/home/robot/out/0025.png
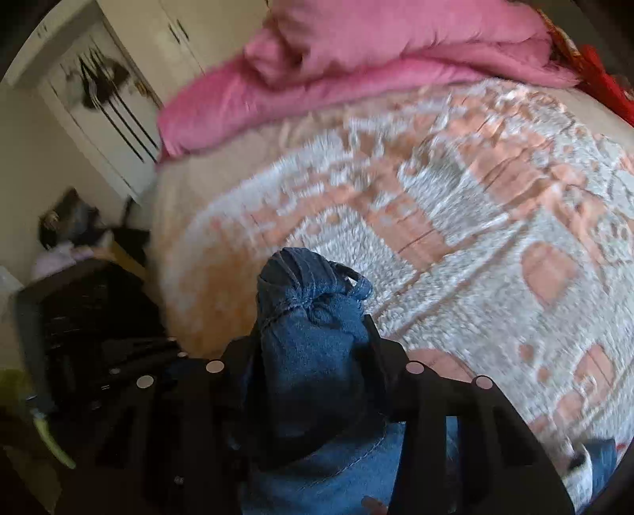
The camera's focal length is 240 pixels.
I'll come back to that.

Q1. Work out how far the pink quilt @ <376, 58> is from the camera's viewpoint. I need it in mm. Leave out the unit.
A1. 250

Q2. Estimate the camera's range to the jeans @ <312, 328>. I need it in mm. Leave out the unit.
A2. 106

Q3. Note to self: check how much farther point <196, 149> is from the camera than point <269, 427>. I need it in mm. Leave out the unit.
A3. 365

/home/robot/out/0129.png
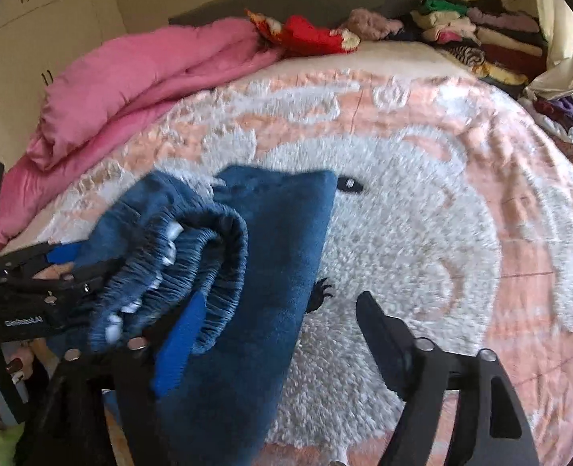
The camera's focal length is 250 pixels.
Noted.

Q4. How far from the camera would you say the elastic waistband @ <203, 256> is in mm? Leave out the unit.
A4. 131

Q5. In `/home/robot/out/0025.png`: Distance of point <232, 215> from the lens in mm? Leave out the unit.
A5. 270

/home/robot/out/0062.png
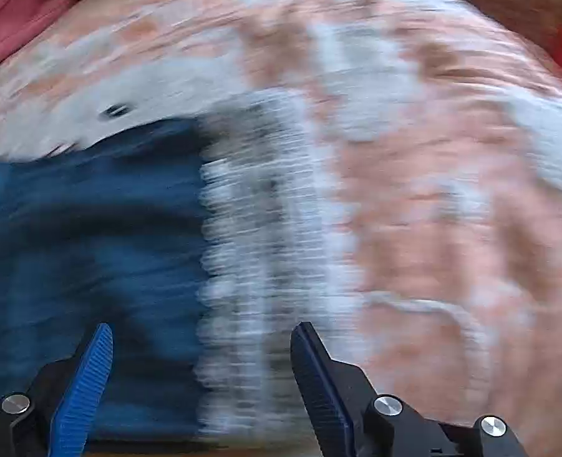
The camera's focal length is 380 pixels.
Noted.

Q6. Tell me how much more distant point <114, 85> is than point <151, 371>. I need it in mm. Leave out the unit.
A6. 207

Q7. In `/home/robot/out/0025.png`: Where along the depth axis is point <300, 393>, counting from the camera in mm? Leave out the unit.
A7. 88

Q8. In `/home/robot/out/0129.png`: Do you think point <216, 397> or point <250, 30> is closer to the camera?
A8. point <216, 397>

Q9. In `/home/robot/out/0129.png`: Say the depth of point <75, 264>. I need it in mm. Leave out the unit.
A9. 137

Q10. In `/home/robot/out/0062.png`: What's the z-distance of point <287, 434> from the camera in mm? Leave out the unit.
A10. 140

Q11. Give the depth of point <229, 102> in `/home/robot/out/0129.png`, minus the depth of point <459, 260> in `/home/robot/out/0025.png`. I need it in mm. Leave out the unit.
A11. 292

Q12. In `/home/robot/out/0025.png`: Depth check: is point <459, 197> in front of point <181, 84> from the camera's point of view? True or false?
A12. True.

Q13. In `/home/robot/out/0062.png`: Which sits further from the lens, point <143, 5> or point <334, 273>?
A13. point <143, 5>

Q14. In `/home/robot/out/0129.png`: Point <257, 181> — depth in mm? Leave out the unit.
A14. 198

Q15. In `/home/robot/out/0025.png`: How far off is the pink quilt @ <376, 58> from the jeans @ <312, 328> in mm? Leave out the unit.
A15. 361

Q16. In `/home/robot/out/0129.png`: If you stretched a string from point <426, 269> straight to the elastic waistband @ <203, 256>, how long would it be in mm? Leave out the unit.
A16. 135

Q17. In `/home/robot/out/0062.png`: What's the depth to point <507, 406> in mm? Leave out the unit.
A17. 135

